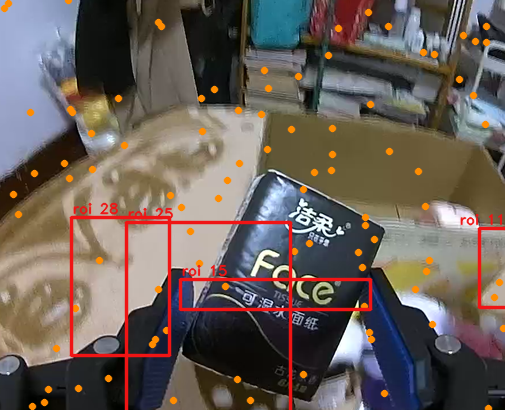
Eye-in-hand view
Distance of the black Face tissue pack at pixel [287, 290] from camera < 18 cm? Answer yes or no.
Yes
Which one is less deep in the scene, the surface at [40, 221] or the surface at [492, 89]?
surface at [40, 221]
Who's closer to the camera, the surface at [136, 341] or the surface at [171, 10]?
surface at [136, 341]
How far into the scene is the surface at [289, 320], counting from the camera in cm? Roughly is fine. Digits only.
10
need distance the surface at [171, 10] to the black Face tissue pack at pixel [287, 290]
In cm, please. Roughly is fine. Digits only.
108
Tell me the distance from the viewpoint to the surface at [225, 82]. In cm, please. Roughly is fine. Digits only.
118
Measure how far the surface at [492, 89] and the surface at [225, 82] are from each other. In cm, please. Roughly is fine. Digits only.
94
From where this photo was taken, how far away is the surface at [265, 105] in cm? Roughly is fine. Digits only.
116
